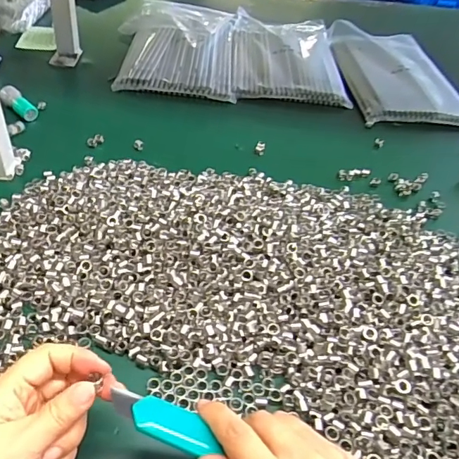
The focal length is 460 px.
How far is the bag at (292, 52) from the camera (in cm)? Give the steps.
Edge pixels: (232, 76), (341, 76)
True size ≈ 19.3 cm
Size in pixels = 341 - 232 = 109 px
Distance = focal length * true size / size in pixels = 460 * 19.3 / 109 = 81.4 cm
